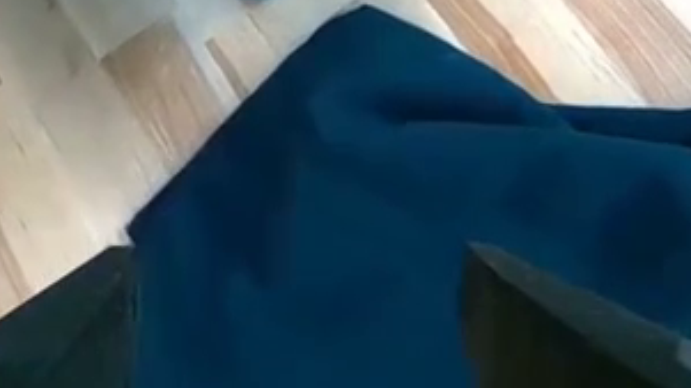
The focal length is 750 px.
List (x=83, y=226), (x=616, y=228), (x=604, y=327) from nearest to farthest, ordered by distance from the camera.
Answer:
(x=604, y=327)
(x=616, y=228)
(x=83, y=226)

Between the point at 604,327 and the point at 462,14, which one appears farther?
the point at 462,14

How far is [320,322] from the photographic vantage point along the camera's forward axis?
30.1 centimetres

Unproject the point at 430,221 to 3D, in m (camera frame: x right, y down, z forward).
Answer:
(0.031, 0.010, 0.296)

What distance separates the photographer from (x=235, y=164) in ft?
0.987

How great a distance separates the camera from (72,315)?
0.078m

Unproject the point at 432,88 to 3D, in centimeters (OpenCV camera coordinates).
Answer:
(3.3, -4.1, 29.4)

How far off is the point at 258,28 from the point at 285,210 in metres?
0.087

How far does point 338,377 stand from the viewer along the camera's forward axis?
301 millimetres

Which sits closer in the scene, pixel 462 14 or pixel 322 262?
pixel 322 262

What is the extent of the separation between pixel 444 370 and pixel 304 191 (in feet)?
0.288

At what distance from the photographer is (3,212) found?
0.318 metres

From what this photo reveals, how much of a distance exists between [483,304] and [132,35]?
0.877 feet

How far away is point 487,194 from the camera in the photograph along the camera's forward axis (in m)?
0.291

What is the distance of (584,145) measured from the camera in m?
0.284

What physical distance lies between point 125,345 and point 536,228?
0.226 m

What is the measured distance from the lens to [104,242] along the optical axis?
31.6 cm

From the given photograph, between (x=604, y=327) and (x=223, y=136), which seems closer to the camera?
(x=604, y=327)

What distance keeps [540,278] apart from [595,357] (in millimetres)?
21

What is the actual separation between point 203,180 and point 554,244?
0.139m

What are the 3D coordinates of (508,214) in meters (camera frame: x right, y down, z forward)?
(0.060, 0.007, 0.295)

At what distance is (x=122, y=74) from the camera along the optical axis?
324 millimetres

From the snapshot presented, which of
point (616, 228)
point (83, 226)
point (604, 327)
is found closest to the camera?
point (604, 327)
